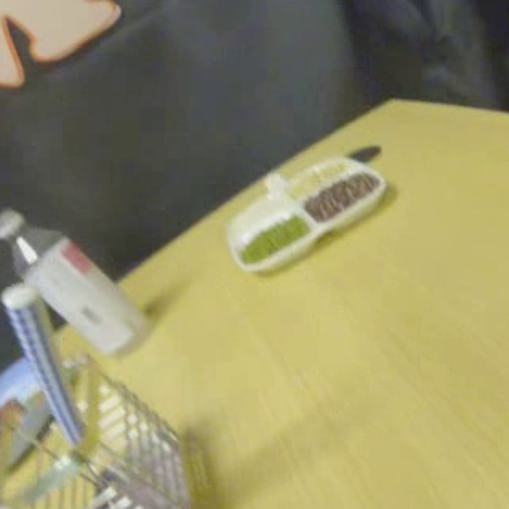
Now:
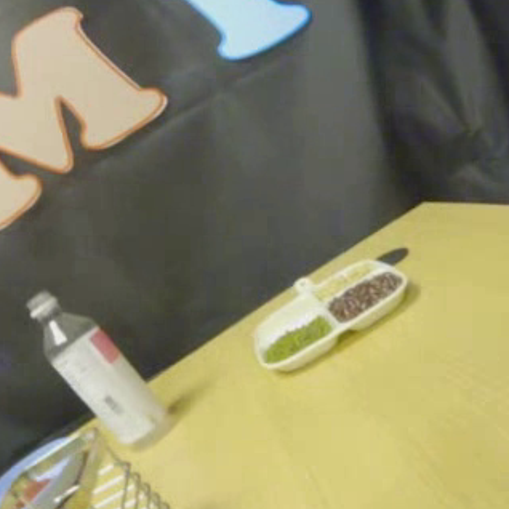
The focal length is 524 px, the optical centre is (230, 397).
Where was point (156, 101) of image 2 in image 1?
[108, 10]
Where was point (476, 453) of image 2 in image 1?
[467, 366]
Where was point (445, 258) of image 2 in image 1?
[419, 159]
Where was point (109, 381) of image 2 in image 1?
[84, 292]
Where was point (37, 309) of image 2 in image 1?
[3, 228]
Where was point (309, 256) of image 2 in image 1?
[276, 149]
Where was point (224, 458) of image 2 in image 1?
[212, 367]
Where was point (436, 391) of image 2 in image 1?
[423, 300]
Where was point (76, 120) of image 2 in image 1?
[24, 36]
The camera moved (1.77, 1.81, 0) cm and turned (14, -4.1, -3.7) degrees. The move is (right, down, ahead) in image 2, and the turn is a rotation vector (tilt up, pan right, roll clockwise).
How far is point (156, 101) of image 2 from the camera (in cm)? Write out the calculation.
Same point in image 1: (108, 10)
Lens distortion: too large to triangulate
Depth by eye ≈ 68.4 cm
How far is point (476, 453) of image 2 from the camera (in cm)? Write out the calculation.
Same point in image 1: (467, 366)
Lens distortion: too large to triangulate
Depth by eye ≈ 23.3 cm
